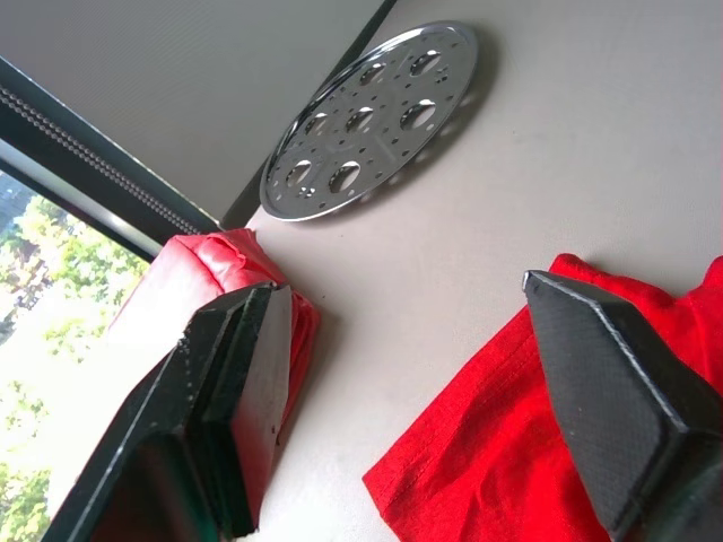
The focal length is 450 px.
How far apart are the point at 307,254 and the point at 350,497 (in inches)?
7.39

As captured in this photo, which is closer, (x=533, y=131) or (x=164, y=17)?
(x=533, y=131)

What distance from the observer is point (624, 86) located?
23.4 centimetres

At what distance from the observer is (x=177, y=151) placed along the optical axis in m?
0.51

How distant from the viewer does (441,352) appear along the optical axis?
222 millimetres

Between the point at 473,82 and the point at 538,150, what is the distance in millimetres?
103

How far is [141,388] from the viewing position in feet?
0.21

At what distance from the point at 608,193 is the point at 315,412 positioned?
190 millimetres

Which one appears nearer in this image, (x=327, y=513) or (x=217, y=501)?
(x=217, y=501)

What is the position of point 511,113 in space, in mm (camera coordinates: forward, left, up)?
(280, -94, 98)

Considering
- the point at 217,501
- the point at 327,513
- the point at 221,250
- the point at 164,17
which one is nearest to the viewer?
the point at 217,501

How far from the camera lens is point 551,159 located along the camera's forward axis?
9.48 inches

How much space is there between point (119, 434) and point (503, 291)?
0.615ft

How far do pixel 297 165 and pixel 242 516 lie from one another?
0.39 metres

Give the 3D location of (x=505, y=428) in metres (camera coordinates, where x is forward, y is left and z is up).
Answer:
(0.171, -0.055, -0.062)

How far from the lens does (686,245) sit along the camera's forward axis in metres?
0.17

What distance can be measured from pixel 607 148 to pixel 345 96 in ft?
0.91

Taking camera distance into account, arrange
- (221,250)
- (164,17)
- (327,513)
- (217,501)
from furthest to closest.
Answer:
(164,17)
(221,250)
(327,513)
(217,501)

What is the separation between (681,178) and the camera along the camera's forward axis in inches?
7.39

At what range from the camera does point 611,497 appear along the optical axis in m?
0.07

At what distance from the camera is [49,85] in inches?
16.82

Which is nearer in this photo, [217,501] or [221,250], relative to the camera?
[217,501]

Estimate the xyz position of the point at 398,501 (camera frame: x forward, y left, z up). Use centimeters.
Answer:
(18.0, -1.4, -9.6)
